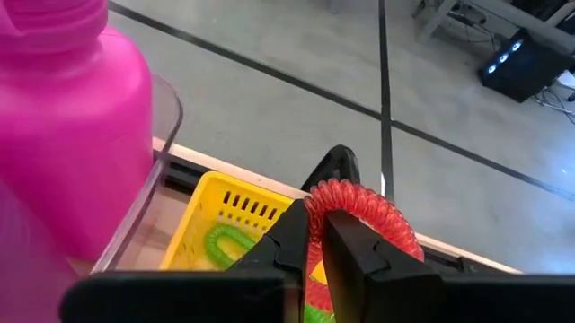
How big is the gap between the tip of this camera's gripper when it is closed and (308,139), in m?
1.503

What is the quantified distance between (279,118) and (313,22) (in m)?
1.244

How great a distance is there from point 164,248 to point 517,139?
116.93 inches

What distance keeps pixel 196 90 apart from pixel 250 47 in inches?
23.43

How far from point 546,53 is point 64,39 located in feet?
11.317

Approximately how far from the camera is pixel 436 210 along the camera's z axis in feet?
5.271

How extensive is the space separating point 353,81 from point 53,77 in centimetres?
215.2

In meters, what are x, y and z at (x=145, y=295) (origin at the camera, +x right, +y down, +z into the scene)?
(-0.017, 0.016, 0.035)

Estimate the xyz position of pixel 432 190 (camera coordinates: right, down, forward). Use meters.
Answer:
(0.844, 0.163, 1.694)

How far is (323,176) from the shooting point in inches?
12.32

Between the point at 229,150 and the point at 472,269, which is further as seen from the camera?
the point at 229,150

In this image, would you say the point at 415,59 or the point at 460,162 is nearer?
the point at 460,162

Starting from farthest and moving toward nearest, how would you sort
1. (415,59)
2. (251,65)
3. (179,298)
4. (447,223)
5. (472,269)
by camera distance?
1. (415,59)
2. (251,65)
3. (447,223)
4. (472,269)
5. (179,298)

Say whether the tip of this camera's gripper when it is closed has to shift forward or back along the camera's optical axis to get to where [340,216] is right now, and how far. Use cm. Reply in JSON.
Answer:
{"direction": "back", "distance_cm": 2.0}

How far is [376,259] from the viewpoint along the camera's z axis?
2.50 inches

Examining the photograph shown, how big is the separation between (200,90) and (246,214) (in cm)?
146.3

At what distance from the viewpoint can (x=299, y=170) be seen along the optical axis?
4.756ft

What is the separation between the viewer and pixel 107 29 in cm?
12.6

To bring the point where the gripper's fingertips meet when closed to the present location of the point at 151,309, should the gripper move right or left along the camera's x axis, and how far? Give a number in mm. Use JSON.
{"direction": "left", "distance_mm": 27}

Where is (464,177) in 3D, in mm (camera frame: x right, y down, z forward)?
(1135, 94, 1868)

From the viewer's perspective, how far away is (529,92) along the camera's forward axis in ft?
9.004

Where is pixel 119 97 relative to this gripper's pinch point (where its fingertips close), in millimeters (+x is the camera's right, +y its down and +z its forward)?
(-77, -44, 5)

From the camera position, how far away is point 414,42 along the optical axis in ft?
9.461

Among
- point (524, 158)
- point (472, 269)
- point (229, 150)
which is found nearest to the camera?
point (472, 269)

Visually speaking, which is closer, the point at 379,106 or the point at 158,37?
the point at 158,37

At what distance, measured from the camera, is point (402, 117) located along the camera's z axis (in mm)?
2035

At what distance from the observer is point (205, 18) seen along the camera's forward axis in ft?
6.435
